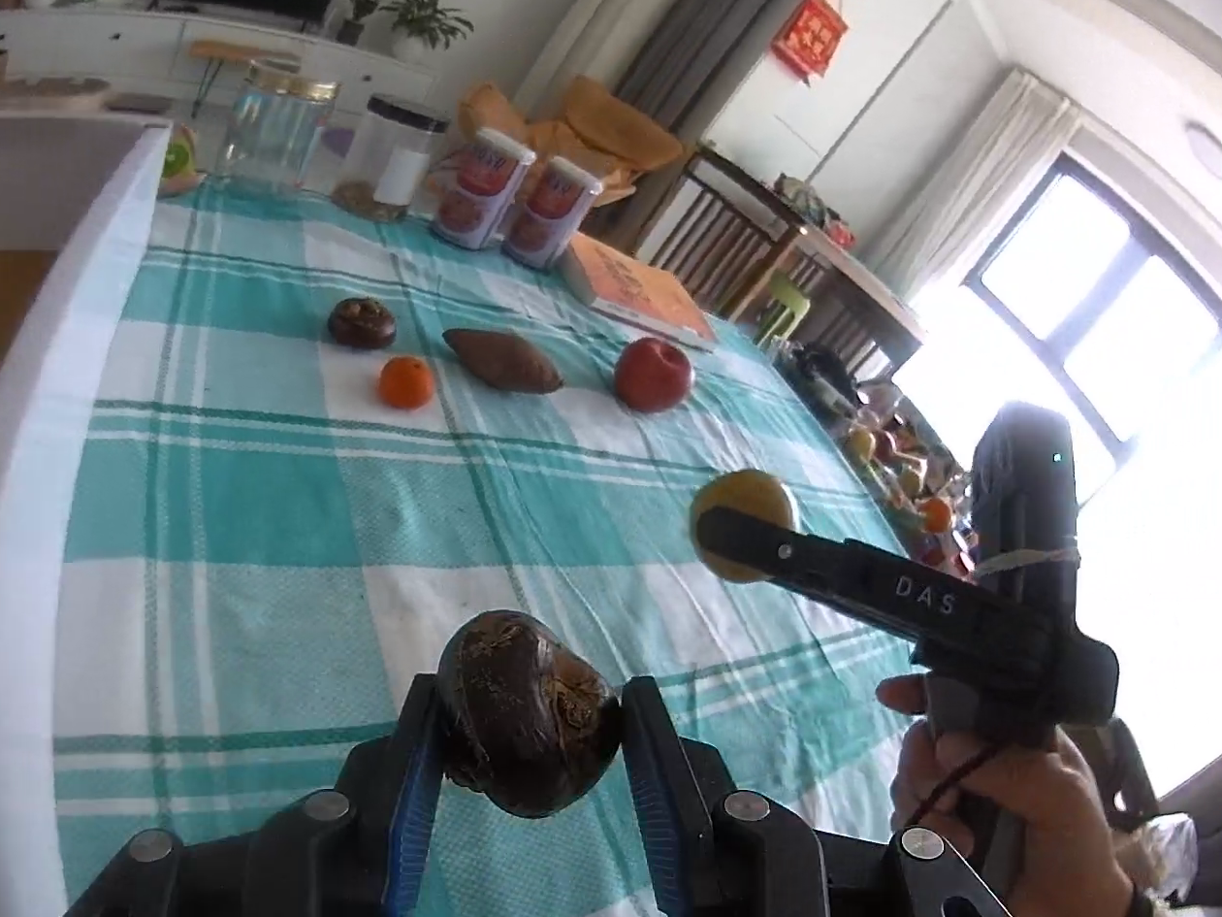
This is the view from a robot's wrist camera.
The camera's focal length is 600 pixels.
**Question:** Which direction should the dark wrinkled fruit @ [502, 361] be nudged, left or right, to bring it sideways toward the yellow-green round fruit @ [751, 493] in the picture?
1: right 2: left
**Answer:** 1

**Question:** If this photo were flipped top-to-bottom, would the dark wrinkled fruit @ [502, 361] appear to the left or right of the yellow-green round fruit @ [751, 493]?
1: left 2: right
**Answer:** 1

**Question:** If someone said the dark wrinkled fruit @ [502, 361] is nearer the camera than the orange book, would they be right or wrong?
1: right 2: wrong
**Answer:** 1

